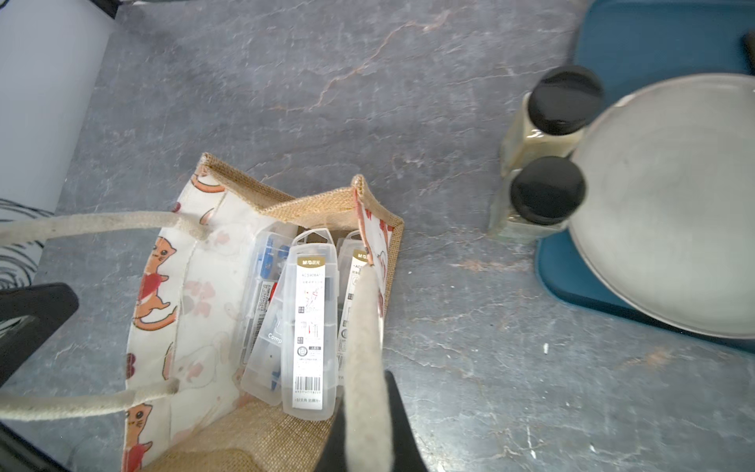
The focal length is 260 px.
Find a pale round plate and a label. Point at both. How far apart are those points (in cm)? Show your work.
Pale round plate: at (662, 225), depth ~ 23.2 cm
Label: at (310, 264), depth ~ 21.7 cm
Offset in the image plane ~ 30.7 cm
Depth offset = 23.2 - 21.7 = 1.5 cm
Straight-line distance = sqrt(offset in the image plane**2 + depth offset**2) = sqrt(30.7**2 + 1.5**2) = 30.7 cm
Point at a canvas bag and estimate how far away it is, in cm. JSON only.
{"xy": [182, 392], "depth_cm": 19.4}
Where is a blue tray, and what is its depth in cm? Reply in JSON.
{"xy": [649, 41], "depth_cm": 26.0}
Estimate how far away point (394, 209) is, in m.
0.309
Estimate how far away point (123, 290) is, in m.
0.397
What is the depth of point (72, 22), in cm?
49.3
